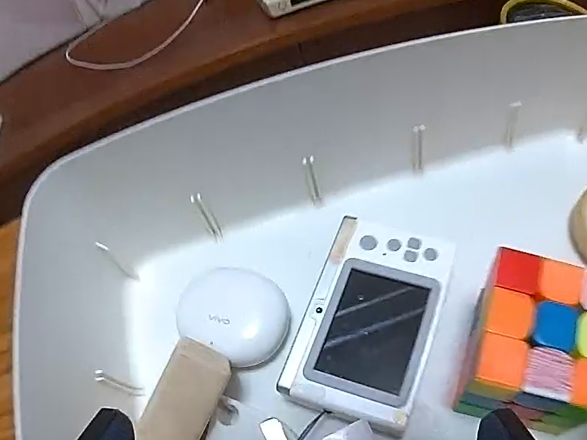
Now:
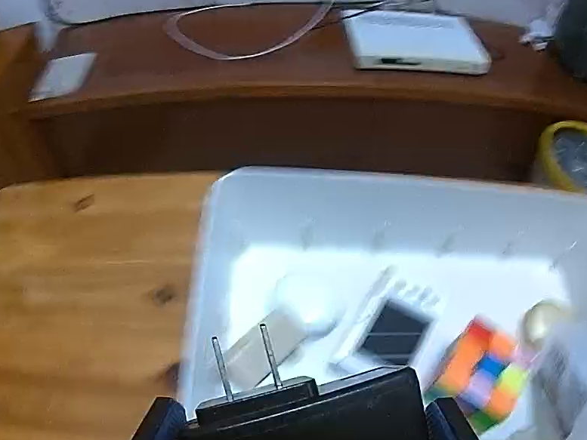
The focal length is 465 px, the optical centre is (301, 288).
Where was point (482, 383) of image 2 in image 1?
[551, 354]
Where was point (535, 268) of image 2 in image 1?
[561, 145]
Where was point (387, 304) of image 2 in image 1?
[353, 277]
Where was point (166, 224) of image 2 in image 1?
hidden
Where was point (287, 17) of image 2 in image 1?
[182, 1]
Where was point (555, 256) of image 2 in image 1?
[580, 122]
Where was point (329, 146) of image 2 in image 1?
hidden
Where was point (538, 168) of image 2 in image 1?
hidden
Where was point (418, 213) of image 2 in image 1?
[353, 119]
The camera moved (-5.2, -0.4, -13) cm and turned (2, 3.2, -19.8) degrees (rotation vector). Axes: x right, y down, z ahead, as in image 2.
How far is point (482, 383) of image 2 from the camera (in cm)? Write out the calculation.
Match in image 1: (551, 354)
Lens distortion: too large to triangulate
Estimated depth ≈ 27.1 cm
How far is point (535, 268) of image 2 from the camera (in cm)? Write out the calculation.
Match in image 1: (561, 145)
Lens distortion: too large to triangulate
Estimated depth ≈ 37.7 cm
